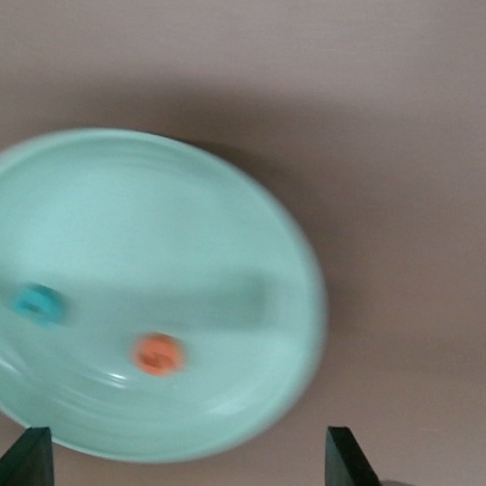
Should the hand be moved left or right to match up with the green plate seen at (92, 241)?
My answer: left.
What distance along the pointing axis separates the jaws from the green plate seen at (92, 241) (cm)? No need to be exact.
8 cm ahead.
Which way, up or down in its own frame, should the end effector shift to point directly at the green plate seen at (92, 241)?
Move up.
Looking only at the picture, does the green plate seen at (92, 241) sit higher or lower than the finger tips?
In the picture, the green plate seen at (92, 241) appears higher than the finger tips.
